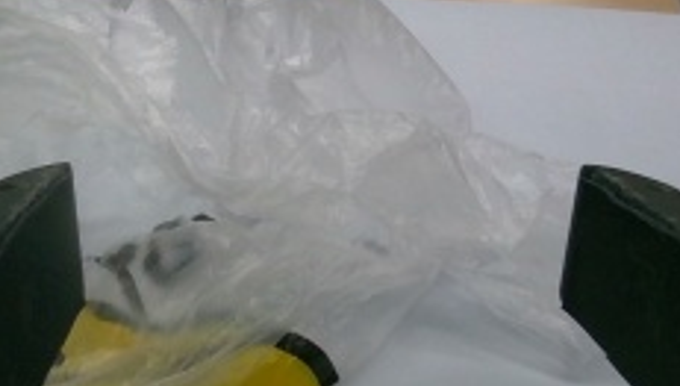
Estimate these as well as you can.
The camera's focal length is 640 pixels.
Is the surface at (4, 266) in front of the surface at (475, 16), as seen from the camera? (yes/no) Yes
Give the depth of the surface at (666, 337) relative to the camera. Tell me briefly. Roughly 84 mm from the viewpoint.
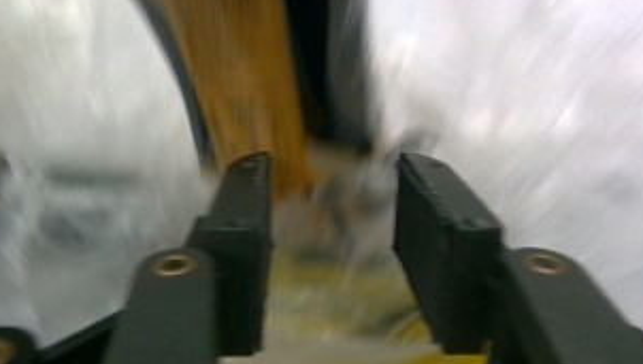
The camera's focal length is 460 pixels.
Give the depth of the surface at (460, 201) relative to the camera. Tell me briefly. Roughly 82 mm from the viewpoint.
